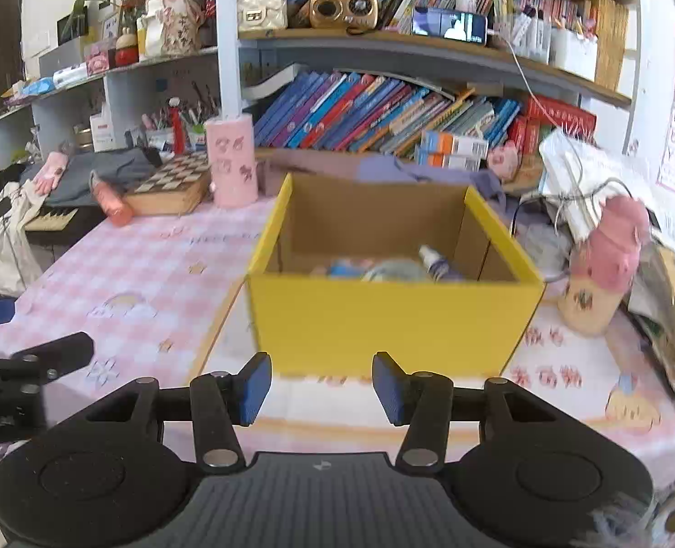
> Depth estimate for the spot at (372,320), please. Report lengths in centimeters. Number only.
25.9
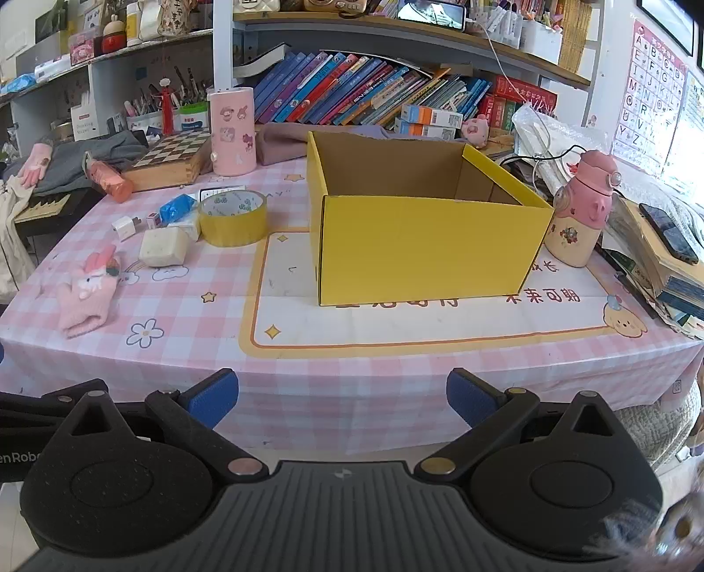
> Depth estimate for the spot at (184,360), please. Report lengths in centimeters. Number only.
25.9
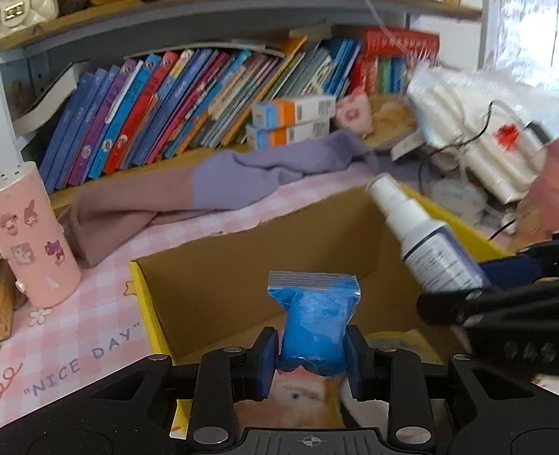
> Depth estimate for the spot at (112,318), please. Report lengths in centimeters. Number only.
34.0
